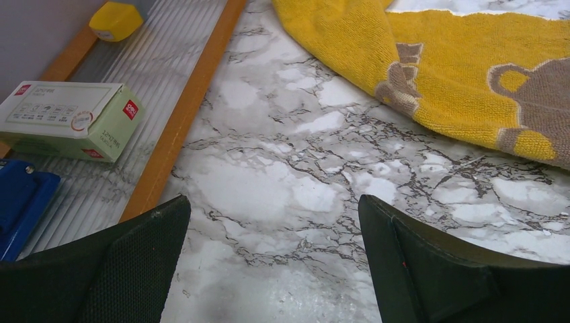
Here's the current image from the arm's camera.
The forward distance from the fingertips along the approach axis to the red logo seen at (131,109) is 11 cm.
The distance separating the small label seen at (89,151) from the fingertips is 17 cm.
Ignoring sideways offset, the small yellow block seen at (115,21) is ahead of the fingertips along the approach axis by 24 cm.
